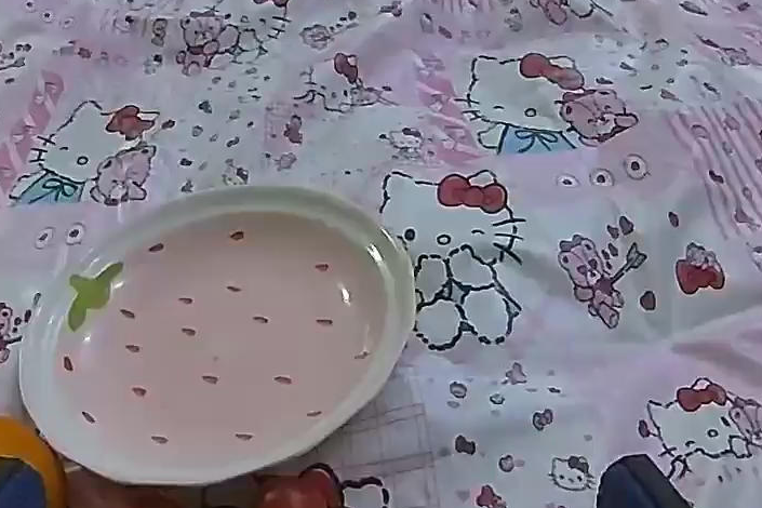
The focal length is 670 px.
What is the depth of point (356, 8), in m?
0.571
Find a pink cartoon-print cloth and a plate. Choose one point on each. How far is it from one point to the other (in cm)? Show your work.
Pink cartoon-print cloth: pixel (713, 215), depth ≈ 33.3 cm
Plate: pixel (227, 328), depth ≈ 34.6 cm
Gap across the image ≈ 27.9 cm
Depth gap = 34.6 - 33.3 = 1.3 cm
Distance = √(gap across the image² + depth gap²) = √(27.9² + 1.3²) = 27.9 cm
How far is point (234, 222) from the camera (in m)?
0.389
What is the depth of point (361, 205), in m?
0.393
